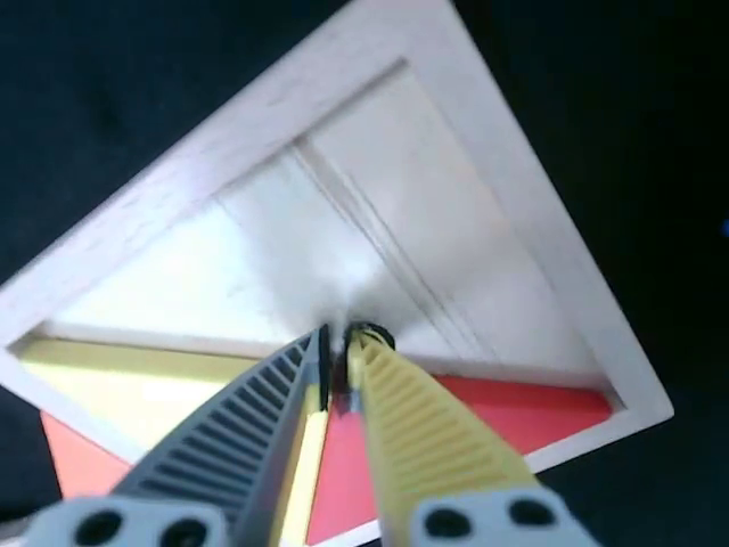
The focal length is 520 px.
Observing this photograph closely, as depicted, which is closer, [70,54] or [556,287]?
[70,54]

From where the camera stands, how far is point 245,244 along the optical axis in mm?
100

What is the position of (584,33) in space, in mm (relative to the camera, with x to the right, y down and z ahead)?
(36, -36, 80)

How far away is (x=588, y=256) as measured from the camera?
9.9 centimetres

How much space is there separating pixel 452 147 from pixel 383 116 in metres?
0.013

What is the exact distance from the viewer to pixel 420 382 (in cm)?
10.4

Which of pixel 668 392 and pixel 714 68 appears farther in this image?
pixel 668 392

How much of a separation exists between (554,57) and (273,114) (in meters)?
0.045

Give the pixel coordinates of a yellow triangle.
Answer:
[138, 389]

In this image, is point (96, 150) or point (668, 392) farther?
point (668, 392)

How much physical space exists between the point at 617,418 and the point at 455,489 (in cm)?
6.7

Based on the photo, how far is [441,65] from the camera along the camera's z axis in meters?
0.079

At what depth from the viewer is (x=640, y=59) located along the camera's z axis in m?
0.083

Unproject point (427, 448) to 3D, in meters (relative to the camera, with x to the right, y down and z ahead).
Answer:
(0.013, 0.031, 0.090)

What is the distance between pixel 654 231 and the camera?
101 mm

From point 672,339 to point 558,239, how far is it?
1.76 inches

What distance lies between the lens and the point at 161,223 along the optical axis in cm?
9.5

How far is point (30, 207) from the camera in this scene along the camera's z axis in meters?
0.095
